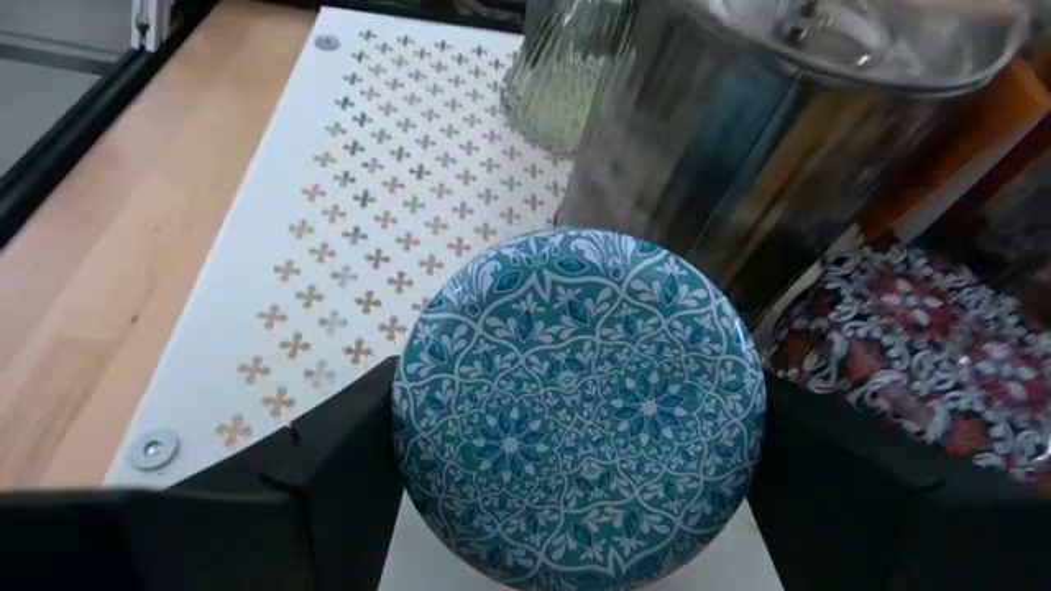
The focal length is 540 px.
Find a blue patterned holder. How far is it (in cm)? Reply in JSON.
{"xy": [582, 391], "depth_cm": 8.1}
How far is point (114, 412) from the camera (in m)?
0.271
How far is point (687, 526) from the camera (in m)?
0.081
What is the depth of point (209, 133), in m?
0.394
